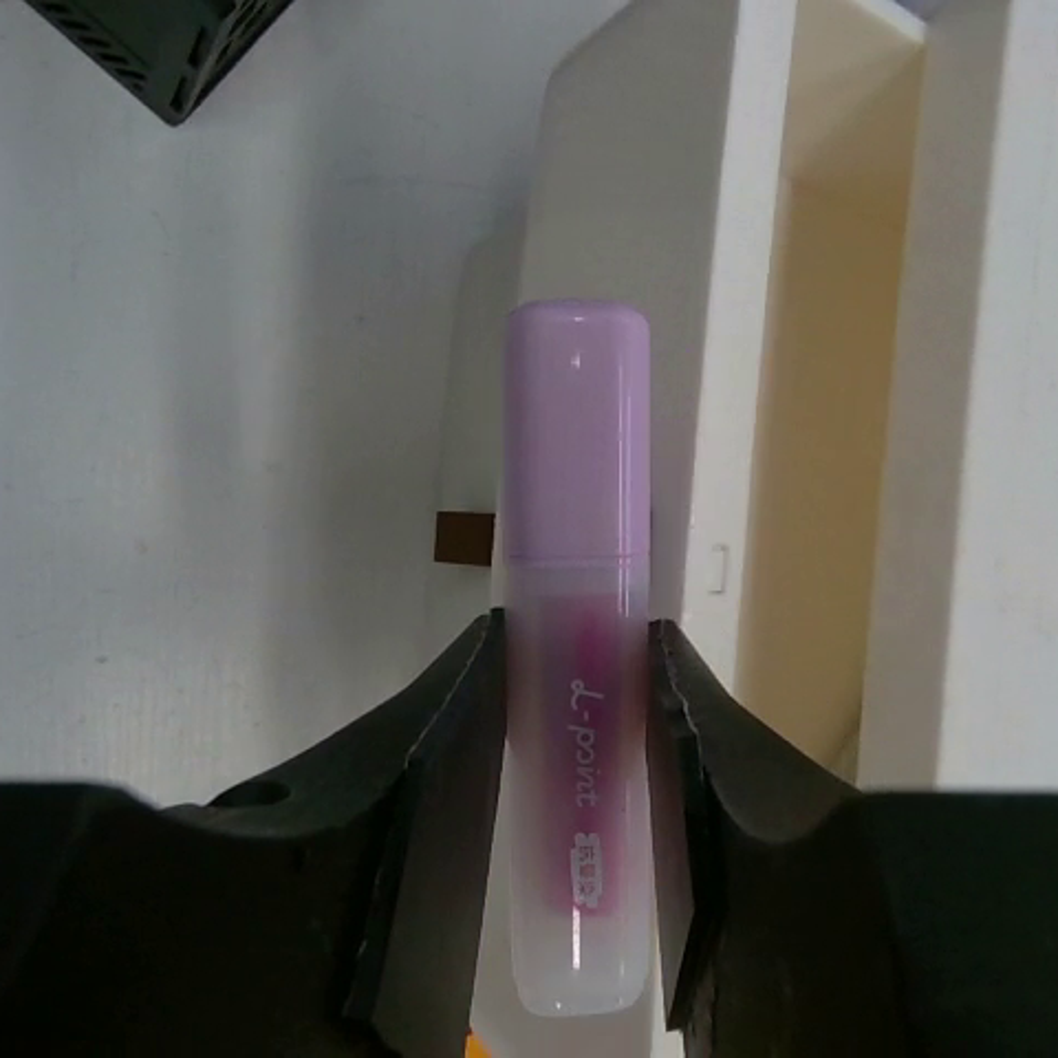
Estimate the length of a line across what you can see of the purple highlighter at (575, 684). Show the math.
Physical span ≈ 11.6 cm
Edges: (573, 302), (578, 1014)
Span in pixels = √((578 - 573)² + (1014 - 302)²) = 712 px
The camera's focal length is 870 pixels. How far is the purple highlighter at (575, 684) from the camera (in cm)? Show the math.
Depth = focal length · physical span / span in pixels = 870 · 11.6 / 712 = 14.2 cm
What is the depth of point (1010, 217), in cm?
16.5
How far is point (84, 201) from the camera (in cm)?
28.9
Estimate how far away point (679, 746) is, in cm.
9.0
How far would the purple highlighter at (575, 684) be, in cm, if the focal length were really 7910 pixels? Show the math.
Depth = focal length · physical span / span in pixels = 7910 · 11.6 / 712 = 128.9 cm
